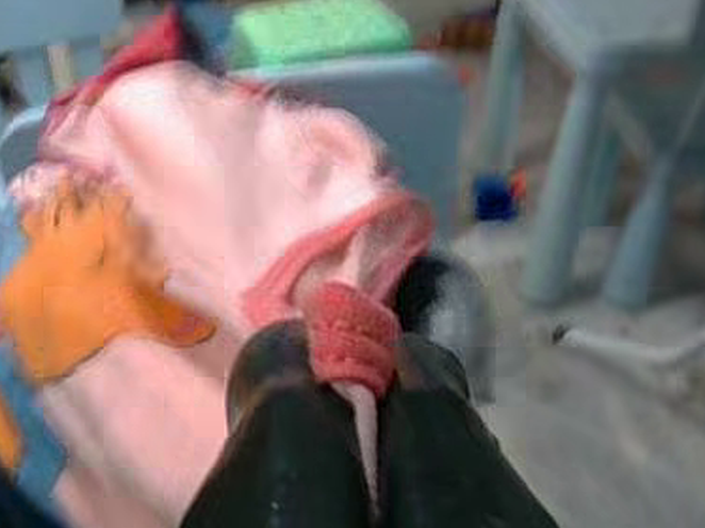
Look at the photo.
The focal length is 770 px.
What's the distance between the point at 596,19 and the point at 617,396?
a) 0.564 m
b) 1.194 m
a
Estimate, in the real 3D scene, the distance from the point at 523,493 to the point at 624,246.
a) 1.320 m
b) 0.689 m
a
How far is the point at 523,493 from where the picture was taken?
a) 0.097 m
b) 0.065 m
b
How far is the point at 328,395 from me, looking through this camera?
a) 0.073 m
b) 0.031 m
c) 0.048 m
a
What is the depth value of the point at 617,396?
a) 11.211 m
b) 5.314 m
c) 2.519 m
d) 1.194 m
d
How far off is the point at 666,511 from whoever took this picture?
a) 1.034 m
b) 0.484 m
a
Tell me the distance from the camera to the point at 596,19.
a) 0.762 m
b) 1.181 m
b
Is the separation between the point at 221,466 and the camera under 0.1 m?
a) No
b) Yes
b
